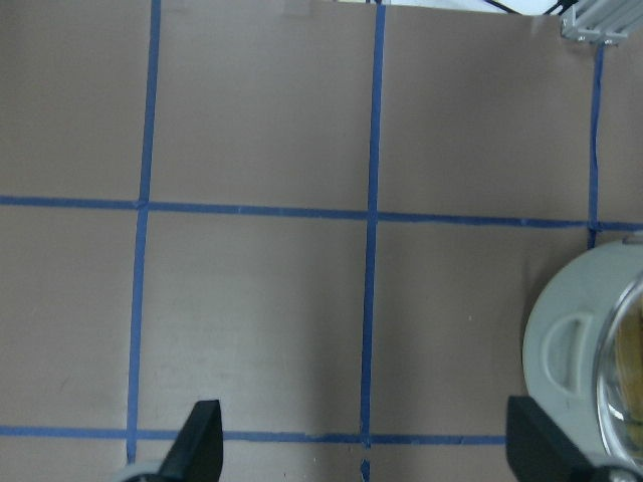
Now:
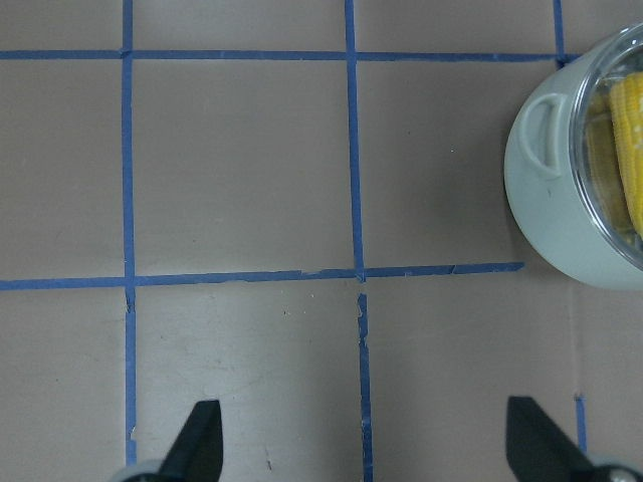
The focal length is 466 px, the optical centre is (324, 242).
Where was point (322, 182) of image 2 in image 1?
[333, 343]
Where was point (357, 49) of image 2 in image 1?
[378, 210]
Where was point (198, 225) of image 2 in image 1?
[205, 382]
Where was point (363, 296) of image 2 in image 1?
[366, 464]
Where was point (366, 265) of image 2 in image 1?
[372, 431]
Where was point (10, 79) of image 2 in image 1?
[27, 225]
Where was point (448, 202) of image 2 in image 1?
[462, 370]
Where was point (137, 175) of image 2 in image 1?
[147, 328]
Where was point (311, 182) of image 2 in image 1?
[322, 343]
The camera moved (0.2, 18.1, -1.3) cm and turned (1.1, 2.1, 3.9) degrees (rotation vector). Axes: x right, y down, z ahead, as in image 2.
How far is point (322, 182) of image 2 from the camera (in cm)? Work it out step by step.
Match in image 1: (333, 343)
Lens distortion: small
With the camera's turn undone = (333, 343) rotated by (-1.1, -2.1, -3.9) degrees = (323, 352)
Shift in y = 352 - 182 = 170 px
Pixels from centre = 352 - 242 = 110 px
Depth = (focal length * move down - pixels from centre * move ahead) / shift = (466 * 18.1 - 110 * (-1.3)) / 170 = (8434.6 - (-143)) / 170 = 8577.6 / 170 = 50.5 cm
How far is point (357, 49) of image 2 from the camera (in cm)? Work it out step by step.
Match in image 1: (378, 210)
Lens distortion: small
With the camera's turn undone = (378, 210) rotated by (-1.1, -2.1, -3.9) degrees = (359, 216)
Shift in y = 216 - 49 = 167 px
Pixels from centre = 216 - 242 = -26 px
Depth = (focal length * move down - pixels from centre * move ahead) / shift = (466 * 18.1 - (-26) * (-1.3)) / 167 = (8434.6 - 33.8) / 167 = 8400.8 / 167 = 50.3 cm
